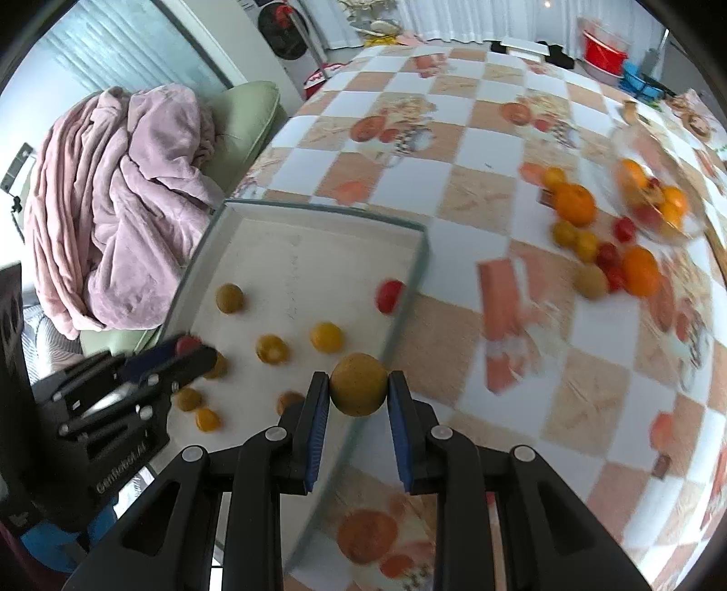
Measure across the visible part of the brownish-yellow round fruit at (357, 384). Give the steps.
Real size ≈ 2.8 cm
Edge pixels: (356, 416), (360, 352)
Size in the image = √((360 - 356)² + (416 - 352)²) = 64 px
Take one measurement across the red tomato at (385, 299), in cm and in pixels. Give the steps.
Real size ≈ 2.3 cm
Edge pixels: (380, 312), (394, 279)
Size in the image = √((394 - 380)² + (312 - 279)²) = 36 px
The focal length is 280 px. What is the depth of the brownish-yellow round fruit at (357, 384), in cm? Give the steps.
Distance = focal length · real size / size in the image = 280 · 2.8 / 64 = 12.2 cm
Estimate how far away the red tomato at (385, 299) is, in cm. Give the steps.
Distance = focal length · real size / size in the image = 280 · 2.3 / 36 = 17.9 cm
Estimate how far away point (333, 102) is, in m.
0.305
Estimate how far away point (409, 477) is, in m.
0.062
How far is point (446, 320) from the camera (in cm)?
18.4
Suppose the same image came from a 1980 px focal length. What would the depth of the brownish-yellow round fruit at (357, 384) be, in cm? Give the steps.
Distance = focal length · real size / size in the image = 1980 · 2.8 / 64 = 86.6 cm
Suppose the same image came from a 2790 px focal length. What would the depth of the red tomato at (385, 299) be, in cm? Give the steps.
Distance = focal length · real size / size in the image = 2790 · 2.3 / 36 = 178.2 cm
